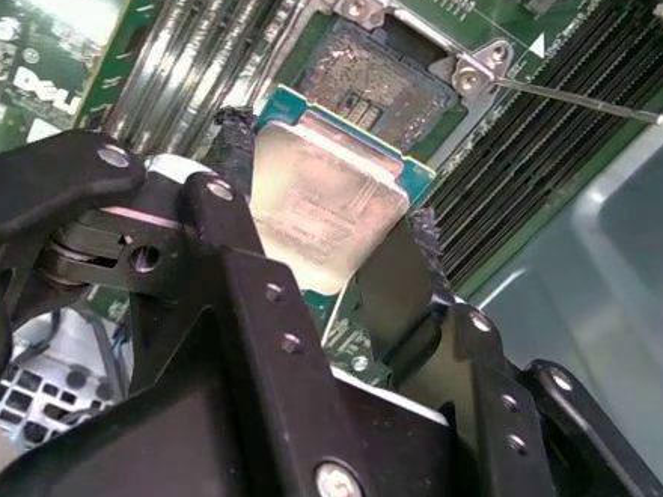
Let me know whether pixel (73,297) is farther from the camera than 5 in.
no
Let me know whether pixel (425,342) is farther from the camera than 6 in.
no
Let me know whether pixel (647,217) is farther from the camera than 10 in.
no
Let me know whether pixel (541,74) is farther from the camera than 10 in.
no
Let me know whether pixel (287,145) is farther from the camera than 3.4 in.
yes
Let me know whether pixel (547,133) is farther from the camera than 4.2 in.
yes
